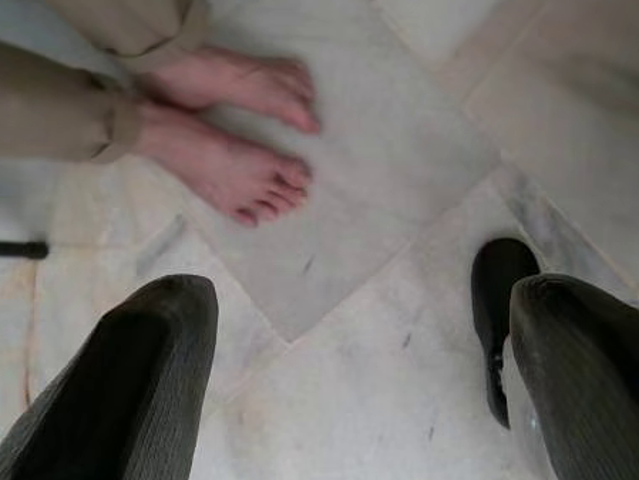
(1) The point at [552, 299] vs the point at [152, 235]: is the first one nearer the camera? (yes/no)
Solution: Yes.
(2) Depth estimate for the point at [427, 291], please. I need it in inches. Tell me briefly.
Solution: 25.0 inches or so.
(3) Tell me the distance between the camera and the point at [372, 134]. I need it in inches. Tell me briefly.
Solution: The depth is 25.6 inches.
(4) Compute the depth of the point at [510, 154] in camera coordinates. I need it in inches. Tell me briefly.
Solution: Roughly 24.4 inches from the viewpoint.
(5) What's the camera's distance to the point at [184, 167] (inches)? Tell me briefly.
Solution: 25.4 inches from the camera.
